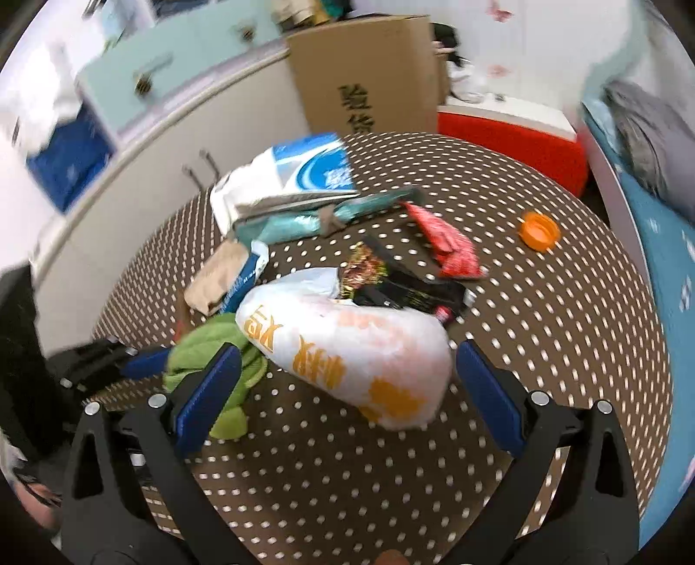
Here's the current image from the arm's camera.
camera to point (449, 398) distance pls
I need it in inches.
approximately 4.8 in
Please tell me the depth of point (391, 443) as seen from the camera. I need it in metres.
approximately 0.116 m
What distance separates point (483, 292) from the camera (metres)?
approximately 0.154 m
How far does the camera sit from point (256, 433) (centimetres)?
approximately 12.9 cm
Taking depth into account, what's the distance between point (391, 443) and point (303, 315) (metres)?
approximately 0.081 m
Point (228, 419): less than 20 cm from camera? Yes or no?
yes
